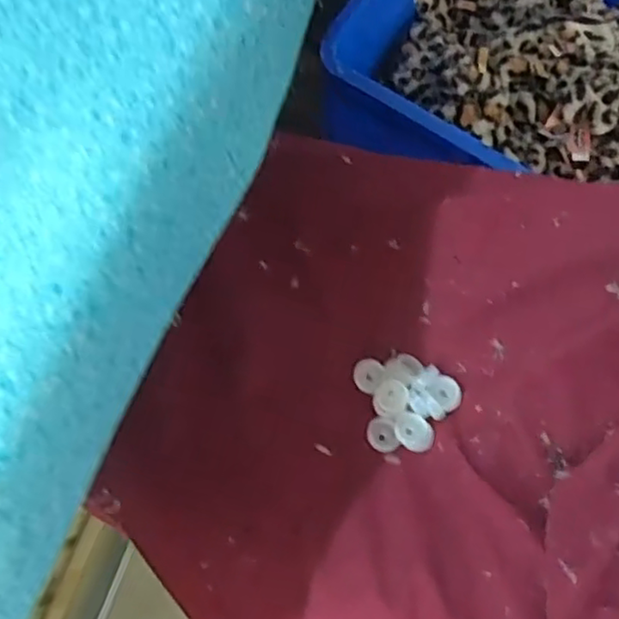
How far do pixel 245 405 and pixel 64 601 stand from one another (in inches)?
27.77

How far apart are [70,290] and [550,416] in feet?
0.80

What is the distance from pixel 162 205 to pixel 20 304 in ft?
0.15

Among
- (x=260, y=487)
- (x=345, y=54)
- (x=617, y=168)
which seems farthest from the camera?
(x=345, y=54)

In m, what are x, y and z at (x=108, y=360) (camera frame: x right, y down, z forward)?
(-0.056, 0.014, 0.183)

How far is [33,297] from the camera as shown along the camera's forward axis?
169 mm

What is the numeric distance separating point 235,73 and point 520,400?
21.3 cm

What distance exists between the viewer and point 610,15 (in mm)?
860

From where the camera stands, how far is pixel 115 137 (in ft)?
0.59

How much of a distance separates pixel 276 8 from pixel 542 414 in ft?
0.74

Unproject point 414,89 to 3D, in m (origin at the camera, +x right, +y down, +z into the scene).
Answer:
(0.140, -0.292, 0.873)

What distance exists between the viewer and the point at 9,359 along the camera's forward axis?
16.4cm

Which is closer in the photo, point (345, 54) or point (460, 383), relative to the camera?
point (460, 383)

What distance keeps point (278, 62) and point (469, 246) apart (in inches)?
6.29

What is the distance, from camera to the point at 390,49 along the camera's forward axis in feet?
3.20

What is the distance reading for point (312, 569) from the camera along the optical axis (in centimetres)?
29.5

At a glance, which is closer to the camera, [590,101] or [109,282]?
[109,282]

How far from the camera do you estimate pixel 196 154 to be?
0.640 feet

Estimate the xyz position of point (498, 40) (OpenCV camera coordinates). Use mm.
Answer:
(249, -355, 867)

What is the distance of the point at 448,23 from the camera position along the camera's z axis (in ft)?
3.07

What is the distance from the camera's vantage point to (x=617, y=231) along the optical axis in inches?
12.49

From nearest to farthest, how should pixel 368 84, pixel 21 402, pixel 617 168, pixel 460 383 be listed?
pixel 21 402, pixel 460 383, pixel 368 84, pixel 617 168
